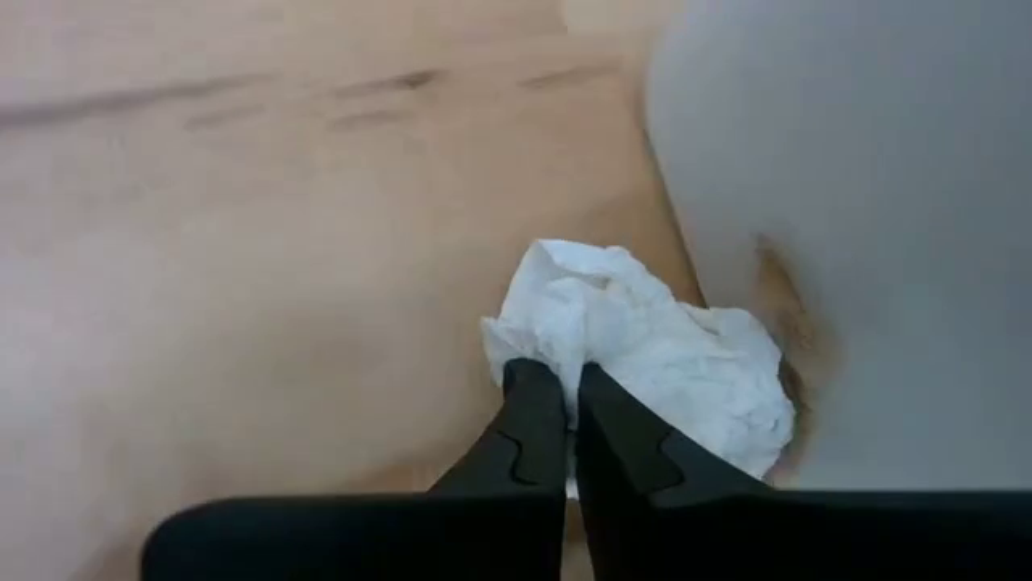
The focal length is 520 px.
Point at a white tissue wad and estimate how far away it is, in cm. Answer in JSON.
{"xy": [565, 315], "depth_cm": 11.0}
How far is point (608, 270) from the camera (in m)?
0.122
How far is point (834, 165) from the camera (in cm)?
9.9
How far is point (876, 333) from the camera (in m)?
0.103
